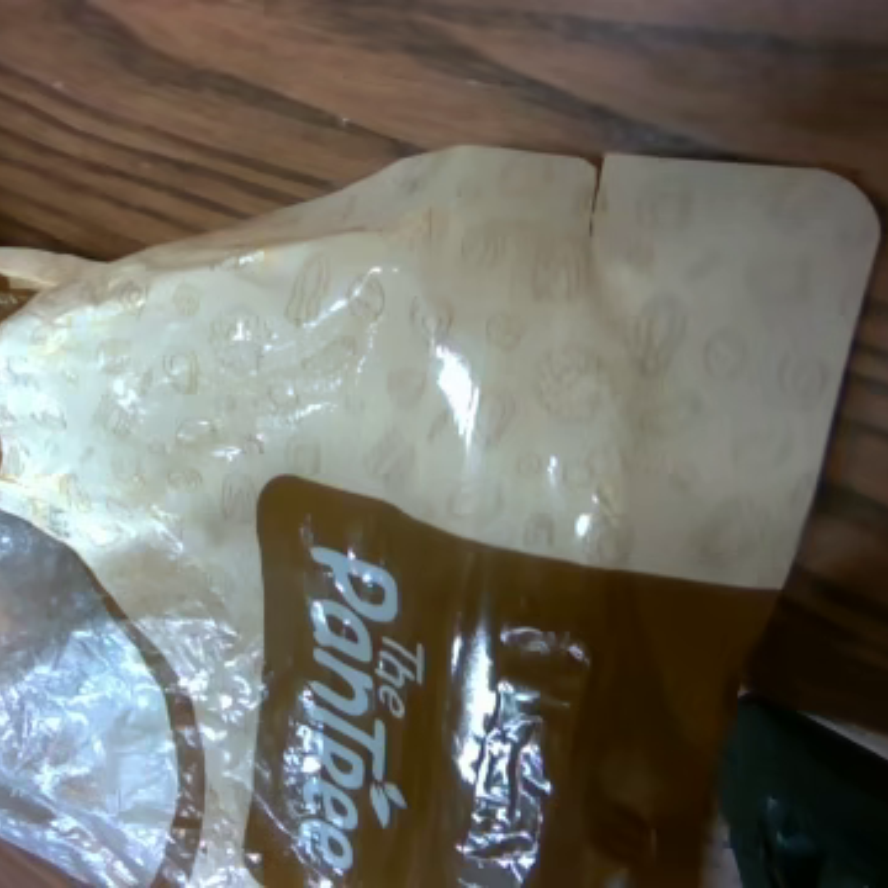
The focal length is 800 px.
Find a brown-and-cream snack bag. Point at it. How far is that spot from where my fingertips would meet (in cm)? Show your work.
Where the fingertips would meet: at (334, 734), depth: about 9.5 cm
Brown-and-cream snack bag: at (410, 427), depth: about 9.7 cm
Forward = object depth - fingertip depth = 9.7 - 9.5 = 0.2 cm
Right of the fingertips: about 0.9 cm
Down from the fingertips: about -3.6 cm
Distance = sqrt(forward^2 + right^2 + down^2) = sqrt(0.2^2 + 0.9^2 + (-3.6)^2) = 3.7 cm
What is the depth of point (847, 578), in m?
0.094
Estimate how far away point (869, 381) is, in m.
0.088
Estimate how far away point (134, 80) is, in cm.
13.0
